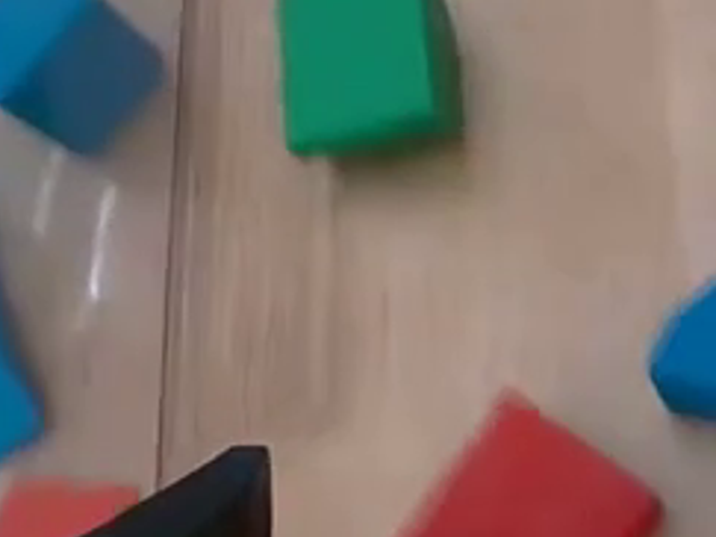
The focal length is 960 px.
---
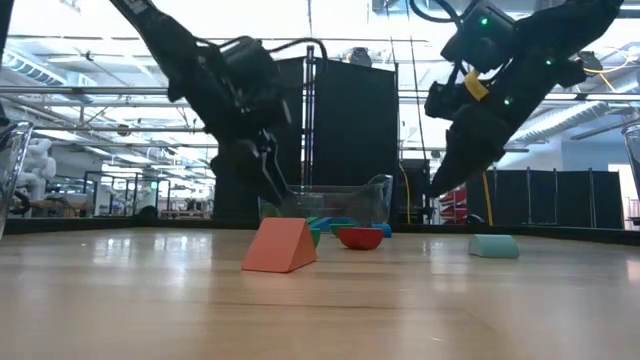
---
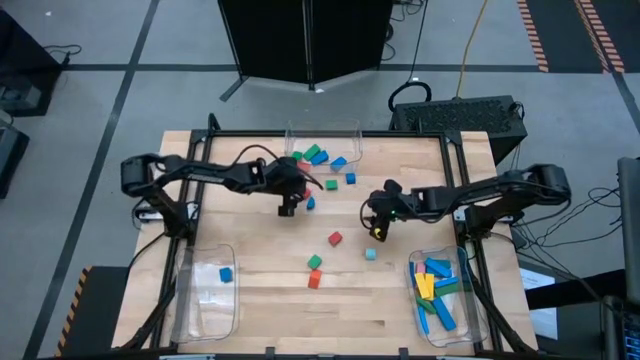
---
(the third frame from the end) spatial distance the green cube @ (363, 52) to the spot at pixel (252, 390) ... 7 centimeters
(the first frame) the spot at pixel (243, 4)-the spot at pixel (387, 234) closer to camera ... The spot at pixel (387, 234)
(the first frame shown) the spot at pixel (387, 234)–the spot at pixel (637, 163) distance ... 5 centimeters
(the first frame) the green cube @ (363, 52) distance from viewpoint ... 18 centimeters
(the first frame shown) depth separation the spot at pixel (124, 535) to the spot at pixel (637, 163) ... 9 centimeters
